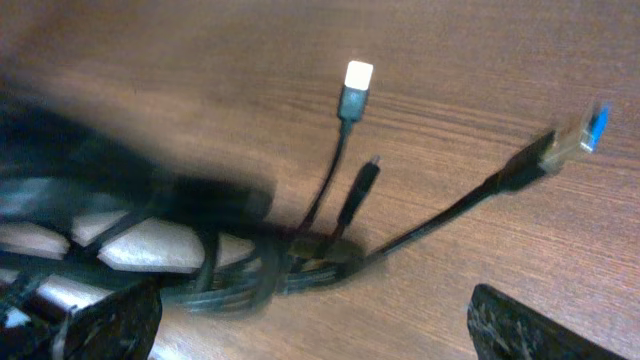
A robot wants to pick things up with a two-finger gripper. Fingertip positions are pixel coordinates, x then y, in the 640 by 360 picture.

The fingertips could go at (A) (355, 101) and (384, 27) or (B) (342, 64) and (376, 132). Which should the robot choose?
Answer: B

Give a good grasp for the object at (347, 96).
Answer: [[339, 95], [380, 98]]

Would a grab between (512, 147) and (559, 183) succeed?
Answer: Yes

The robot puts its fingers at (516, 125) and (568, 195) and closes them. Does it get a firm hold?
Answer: Yes

